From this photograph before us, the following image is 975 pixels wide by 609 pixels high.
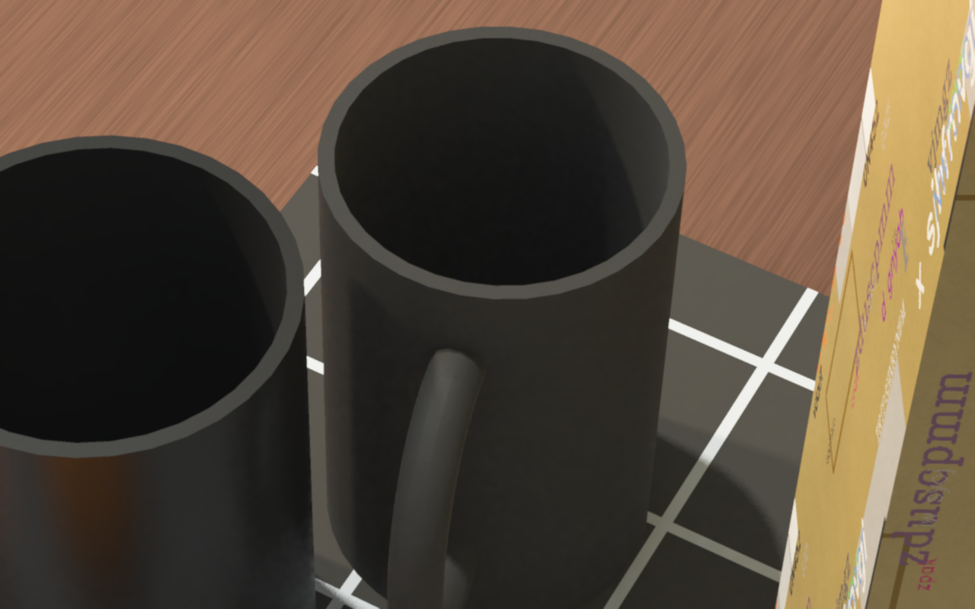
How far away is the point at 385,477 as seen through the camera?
56.6 cm

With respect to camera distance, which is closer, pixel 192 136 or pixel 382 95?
pixel 382 95

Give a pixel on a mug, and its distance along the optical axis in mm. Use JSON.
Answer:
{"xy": [487, 362], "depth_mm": 528}

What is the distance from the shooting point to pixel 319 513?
61.1 centimetres

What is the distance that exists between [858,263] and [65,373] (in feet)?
0.687

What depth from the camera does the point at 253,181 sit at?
0.669 meters

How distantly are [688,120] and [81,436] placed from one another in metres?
0.172

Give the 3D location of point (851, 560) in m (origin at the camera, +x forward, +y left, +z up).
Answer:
(0.412, -0.050, -0.035)

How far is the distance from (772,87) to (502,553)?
0.541 feet

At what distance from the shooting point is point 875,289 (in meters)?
0.393

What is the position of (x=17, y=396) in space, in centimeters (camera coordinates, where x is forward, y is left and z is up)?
(56.8, 8.9, -1.8)

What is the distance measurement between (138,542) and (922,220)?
0.622 ft

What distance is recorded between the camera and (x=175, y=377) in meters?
0.574

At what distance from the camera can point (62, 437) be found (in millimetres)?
585

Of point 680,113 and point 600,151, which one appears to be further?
point 680,113

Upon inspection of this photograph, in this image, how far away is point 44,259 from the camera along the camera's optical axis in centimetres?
54.4

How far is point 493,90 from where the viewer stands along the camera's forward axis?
56.6 cm

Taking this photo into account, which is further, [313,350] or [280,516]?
[313,350]
